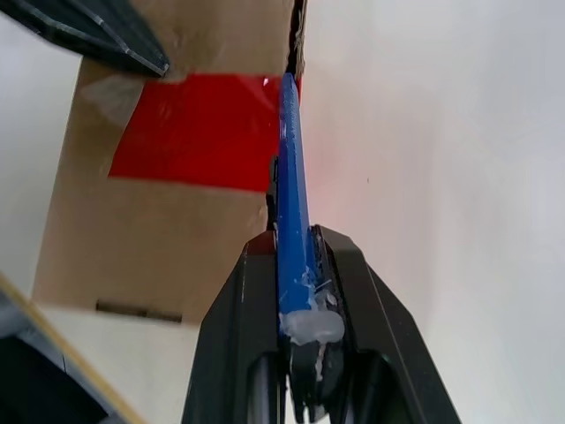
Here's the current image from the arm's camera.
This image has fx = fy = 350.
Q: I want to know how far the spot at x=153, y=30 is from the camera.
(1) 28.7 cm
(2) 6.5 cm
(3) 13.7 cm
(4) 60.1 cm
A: (3)
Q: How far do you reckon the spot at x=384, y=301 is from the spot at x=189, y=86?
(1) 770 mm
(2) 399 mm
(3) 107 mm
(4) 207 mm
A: (3)
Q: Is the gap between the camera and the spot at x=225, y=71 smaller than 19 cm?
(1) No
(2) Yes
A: (2)
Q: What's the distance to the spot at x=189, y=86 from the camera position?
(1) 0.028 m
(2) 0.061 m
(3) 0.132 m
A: (3)
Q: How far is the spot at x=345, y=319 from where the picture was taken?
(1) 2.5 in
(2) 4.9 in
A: (1)
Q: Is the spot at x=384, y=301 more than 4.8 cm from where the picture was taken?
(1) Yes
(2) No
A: (1)
